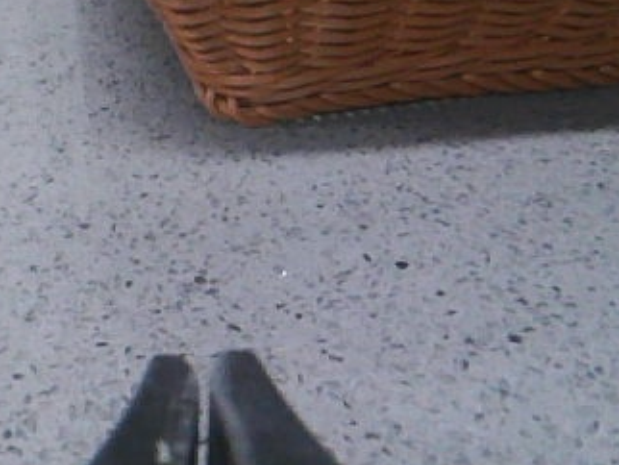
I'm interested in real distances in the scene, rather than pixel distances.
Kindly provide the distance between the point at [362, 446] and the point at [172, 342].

44 millimeters

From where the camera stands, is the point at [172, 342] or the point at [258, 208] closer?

the point at [172, 342]

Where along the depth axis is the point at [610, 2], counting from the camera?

249 millimeters

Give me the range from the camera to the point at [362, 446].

175 millimeters

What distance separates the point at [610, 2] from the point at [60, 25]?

170 millimeters

